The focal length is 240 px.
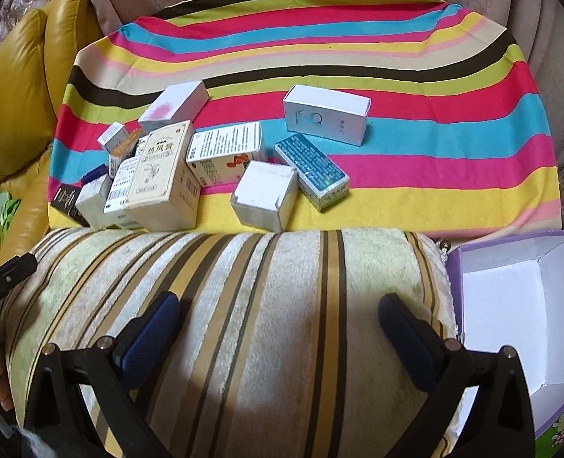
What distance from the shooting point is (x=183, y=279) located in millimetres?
124

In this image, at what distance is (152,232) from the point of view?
0.653 feet

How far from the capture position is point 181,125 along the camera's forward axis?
20.0cm

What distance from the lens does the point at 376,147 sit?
22.4 centimetres

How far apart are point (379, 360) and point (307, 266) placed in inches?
2.46

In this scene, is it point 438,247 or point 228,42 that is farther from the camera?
point 228,42

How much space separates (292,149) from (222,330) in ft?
0.511

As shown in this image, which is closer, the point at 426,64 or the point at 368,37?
the point at 426,64

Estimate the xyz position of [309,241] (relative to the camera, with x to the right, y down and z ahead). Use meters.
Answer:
(0.017, 0.008, 0.148)

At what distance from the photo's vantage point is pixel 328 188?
17.6 centimetres

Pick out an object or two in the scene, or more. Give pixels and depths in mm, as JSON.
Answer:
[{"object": "cushion", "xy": [236, 291], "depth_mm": 115}, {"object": "striped cloth", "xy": [430, 168], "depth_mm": 205}]

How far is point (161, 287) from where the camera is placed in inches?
4.72

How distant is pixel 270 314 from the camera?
0.340 ft

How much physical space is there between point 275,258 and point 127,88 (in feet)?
1.636

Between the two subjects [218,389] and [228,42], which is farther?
[228,42]

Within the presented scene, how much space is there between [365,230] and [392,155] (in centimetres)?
10.7

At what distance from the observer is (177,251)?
146mm

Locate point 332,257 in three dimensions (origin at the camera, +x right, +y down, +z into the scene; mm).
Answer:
(28, 16, 131)
